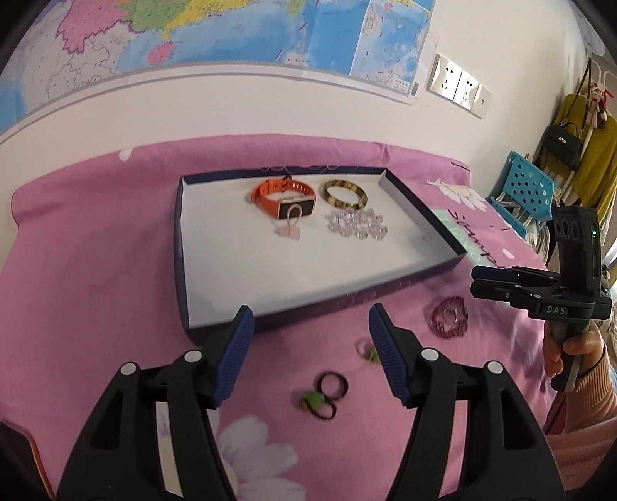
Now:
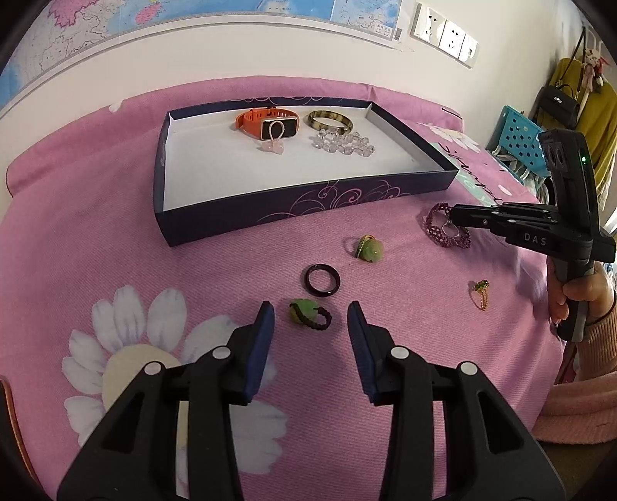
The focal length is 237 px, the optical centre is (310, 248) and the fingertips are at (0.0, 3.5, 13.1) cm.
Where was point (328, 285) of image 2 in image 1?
[337, 390]
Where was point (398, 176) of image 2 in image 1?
[411, 276]
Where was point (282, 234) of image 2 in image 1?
[301, 338]
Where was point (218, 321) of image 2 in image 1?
[249, 421]
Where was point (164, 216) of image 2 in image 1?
[193, 331]
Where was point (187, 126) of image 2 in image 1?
[201, 193]
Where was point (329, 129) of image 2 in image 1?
[345, 208]
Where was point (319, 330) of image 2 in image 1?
[327, 420]
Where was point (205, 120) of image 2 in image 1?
[219, 186]
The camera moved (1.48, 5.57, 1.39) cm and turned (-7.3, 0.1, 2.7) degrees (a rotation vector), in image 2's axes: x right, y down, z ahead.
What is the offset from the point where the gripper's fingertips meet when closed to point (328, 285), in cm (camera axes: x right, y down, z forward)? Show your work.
Same point in image 1: (337, 390)
Lens distortion: too large to triangulate
Estimated depth ≈ 14.4 cm
Right of the camera = (x - centre x) × depth / focal length = (328 - 310) × 14.4 / 237 = 1.1 cm
Down from the camera = (y - centre y) × depth / focal length = (285 - 248) × 14.4 / 237 = 2.2 cm
Offset = (right, down, depth) - fingertips = (1.1, 2.2, 14.4) - (0.0, 3.5, 13.1) = (1.1, -1.3, 1.3) cm
Between the fingers? no
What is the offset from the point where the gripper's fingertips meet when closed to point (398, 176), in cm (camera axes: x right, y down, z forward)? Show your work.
Same point in image 1: (411, 276)
Lens distortion: too large to triangulate
Estimated depth ≈ 18.6 cm
Right of the camera ≈ 7.5 cm
Down from the camera ≈ -6.1 cm
Offset = (right, down, depth) - fingertips = (7.5, -6.1, 18.6) - (0.0, 3.5, 13.1) = (7.5, -9.6, 5.5) cm
Between the fingers? no
